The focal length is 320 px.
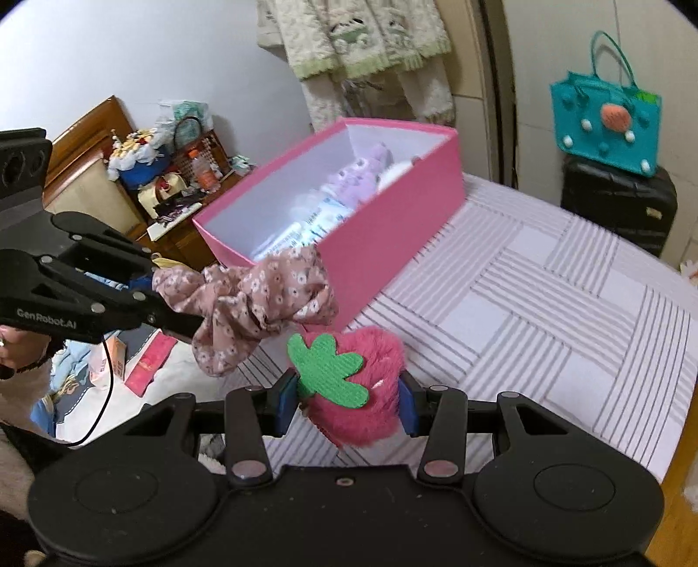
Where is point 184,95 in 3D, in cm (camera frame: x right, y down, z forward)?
(-66.8, -87.4, 103.8)

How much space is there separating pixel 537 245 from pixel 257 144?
4.569ft

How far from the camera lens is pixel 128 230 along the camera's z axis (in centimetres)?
103.5

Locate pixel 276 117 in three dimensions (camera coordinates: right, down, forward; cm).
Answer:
(-32.0, -88.6, 134.3)

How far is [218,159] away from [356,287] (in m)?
1.034

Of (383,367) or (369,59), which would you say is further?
(369,59)

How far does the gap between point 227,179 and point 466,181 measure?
0.919 meters

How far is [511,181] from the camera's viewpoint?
43.70 inches

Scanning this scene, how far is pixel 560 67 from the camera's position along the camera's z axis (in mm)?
583

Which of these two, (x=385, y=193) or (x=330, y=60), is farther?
(x=330, y=60)

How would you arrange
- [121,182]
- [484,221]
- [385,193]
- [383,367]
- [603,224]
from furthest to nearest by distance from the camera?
[121,182]
[603,224]
[484,221]
[385,193]
[383,367]

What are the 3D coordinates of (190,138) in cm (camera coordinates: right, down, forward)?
(-60.9, -65.5, 106.8)

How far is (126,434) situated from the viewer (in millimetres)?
62

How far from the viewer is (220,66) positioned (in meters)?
1.051

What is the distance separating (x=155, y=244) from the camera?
983 mm

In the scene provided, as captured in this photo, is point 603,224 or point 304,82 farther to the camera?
point 304,82

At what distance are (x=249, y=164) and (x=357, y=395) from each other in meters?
1.189

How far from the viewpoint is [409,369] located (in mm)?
284

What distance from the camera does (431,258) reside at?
1.191ft

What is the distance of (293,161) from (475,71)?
3.142 feet

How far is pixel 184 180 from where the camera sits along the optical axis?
1084mm

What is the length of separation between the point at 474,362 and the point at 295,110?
152.1cm

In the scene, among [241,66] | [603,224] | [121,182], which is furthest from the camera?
[241,66]
